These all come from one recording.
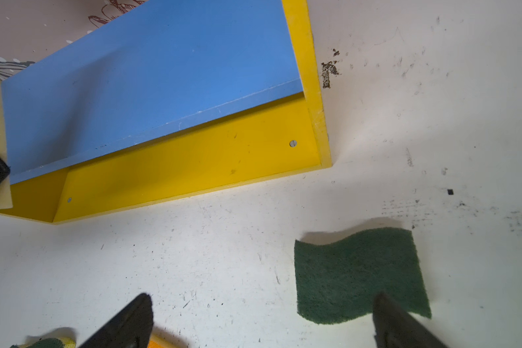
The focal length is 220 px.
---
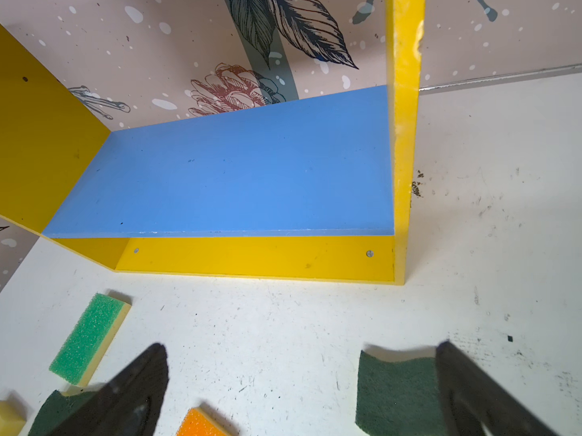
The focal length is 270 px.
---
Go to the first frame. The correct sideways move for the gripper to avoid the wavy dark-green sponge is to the left.
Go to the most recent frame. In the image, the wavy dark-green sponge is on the right.
